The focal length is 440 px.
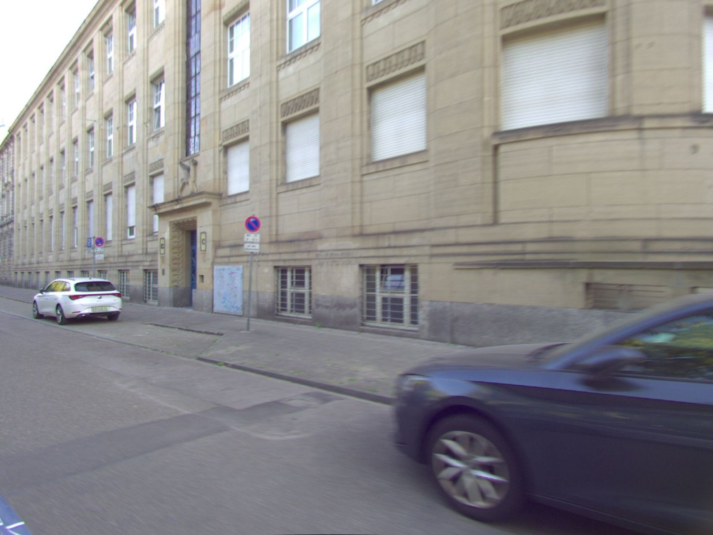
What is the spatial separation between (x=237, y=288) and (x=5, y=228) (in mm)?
47831

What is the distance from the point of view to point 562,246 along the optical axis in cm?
776

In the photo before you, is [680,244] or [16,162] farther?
[16,162]

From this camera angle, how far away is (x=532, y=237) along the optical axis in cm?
798

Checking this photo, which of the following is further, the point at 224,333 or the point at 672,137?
the point at 224,333

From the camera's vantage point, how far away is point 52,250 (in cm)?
3333

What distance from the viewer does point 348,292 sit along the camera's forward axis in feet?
34.9

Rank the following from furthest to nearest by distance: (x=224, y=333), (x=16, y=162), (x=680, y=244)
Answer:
(x=16, y=162)
(x=224, y=333)
(x=680, y=244)

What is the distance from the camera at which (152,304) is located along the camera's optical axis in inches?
750

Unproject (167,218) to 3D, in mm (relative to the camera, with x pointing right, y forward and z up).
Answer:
(-7647, 17556, 1934)

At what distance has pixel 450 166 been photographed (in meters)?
8.91

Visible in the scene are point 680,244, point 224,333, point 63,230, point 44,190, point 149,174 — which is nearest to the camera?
point 680,244

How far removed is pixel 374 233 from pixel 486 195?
2.72 metres

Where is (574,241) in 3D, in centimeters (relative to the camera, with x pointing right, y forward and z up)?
(367, 773, 43)

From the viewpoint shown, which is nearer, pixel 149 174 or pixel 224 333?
pixel 224 333

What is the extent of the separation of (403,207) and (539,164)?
2939 millimetres

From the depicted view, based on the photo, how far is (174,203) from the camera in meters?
16.4

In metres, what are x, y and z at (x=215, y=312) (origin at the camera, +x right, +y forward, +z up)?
(-4.81, 14.88, -1.49)

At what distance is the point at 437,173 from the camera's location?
9097mm

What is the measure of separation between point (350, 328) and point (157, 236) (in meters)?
11.8

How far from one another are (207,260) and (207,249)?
37cm

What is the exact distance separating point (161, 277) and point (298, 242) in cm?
869

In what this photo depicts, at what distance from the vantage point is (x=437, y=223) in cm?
912
